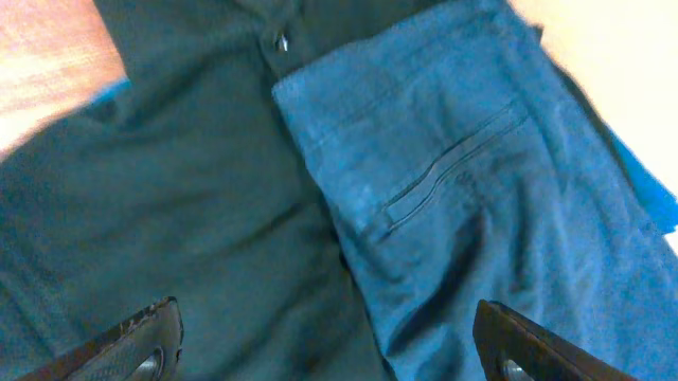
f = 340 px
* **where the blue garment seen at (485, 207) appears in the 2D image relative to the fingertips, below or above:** Above.
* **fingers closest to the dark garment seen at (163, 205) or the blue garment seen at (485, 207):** The dark garment.
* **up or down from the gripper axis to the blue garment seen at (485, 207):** Down.
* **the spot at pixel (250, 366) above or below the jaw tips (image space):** Below.
